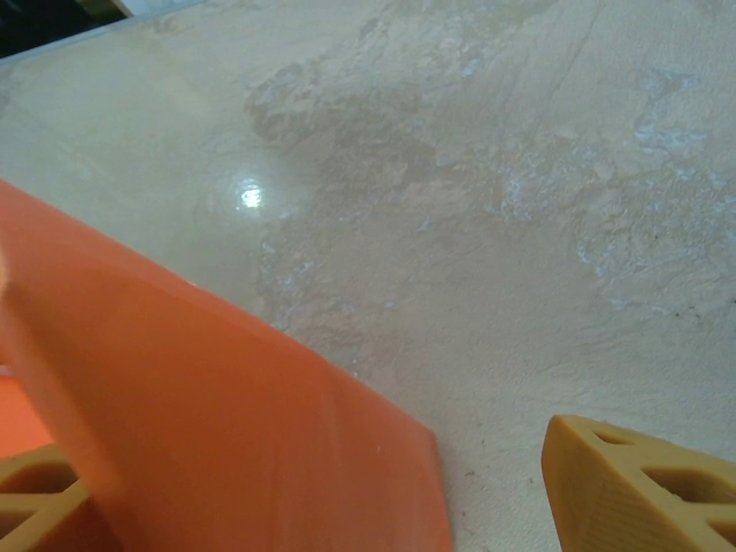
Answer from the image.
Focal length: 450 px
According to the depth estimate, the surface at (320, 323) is 27 cm from the camera.
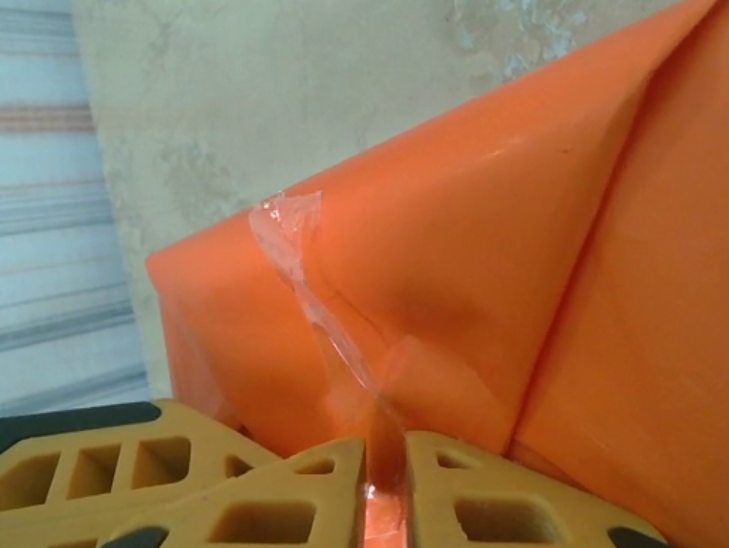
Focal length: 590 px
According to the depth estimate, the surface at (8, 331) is 61 cm from the camera.
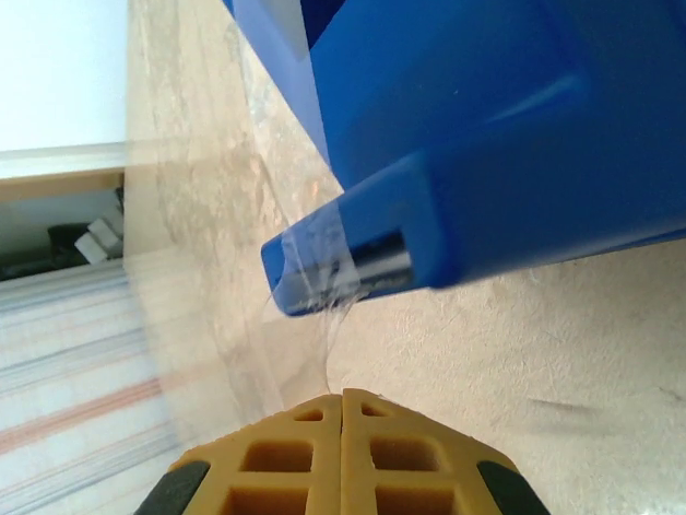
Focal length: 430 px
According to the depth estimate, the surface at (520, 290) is 11 cm from the camera.
